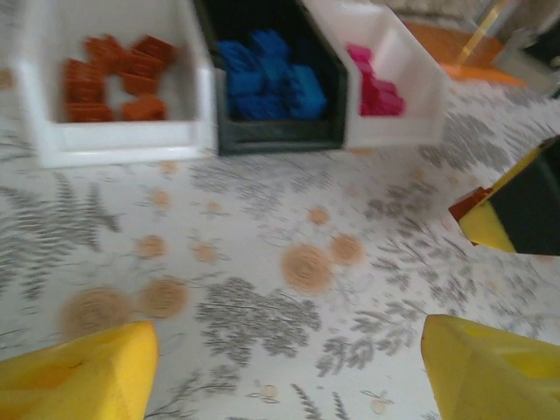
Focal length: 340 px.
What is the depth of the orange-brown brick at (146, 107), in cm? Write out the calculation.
Actual size ≈ 3.3 cm
Opposite edges: (122, 107), (165, 107)
Size in pixels = 165 − 122 = 43 px
Distance from the camera = focal length × actual size ÷ size in pixels = 340 × 3.3 ÷ 43 = 26.1 cm
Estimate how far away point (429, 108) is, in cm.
36.0
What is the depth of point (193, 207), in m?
0.271
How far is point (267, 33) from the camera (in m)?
0.369
